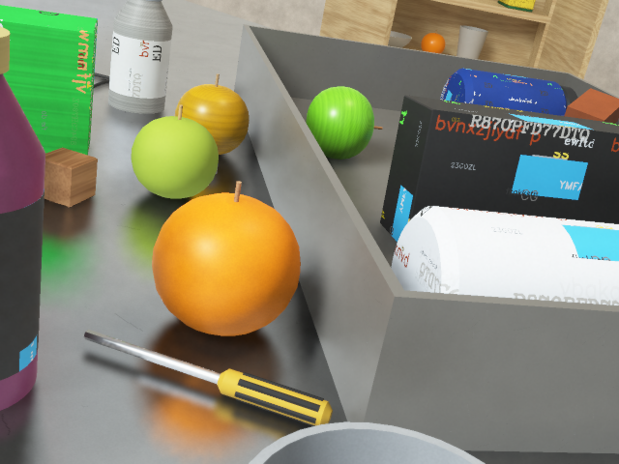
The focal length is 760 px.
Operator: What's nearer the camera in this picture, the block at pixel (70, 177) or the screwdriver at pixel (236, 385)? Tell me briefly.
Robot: The screwdriver is nearer.
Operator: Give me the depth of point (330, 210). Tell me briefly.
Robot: Its depth is about 16.0 inches.
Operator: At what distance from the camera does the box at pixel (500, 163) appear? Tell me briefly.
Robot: 19.8 inches from the camera.
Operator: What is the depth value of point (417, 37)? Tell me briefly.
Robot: 82.9 inches, roughly.
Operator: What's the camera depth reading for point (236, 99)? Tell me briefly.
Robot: Point (236, 99) sits about 24.6 inches away.
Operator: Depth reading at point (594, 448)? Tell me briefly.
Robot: 13.9 inches.
